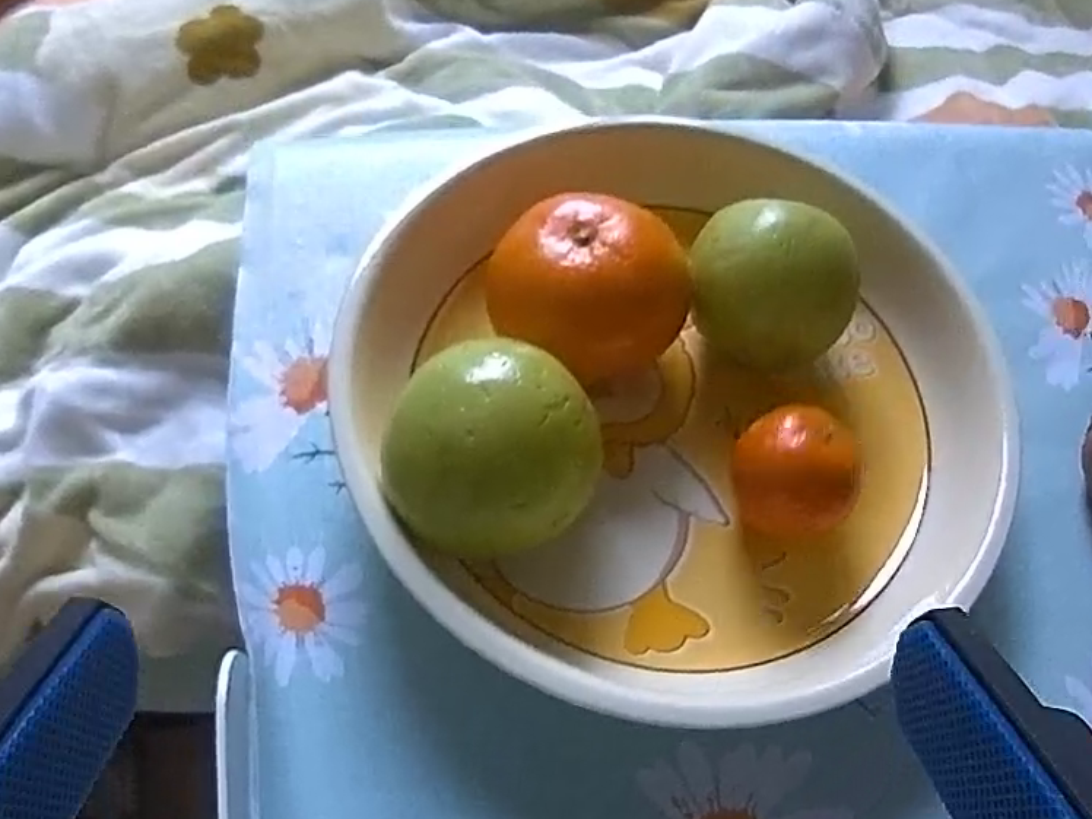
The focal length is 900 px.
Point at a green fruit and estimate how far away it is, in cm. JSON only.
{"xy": [489, 456], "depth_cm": 20.5}
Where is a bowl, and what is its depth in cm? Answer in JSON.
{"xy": [659, 615], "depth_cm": 23.1}
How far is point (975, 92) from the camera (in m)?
0.650
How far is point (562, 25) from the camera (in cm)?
68.7
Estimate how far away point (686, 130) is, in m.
0.299
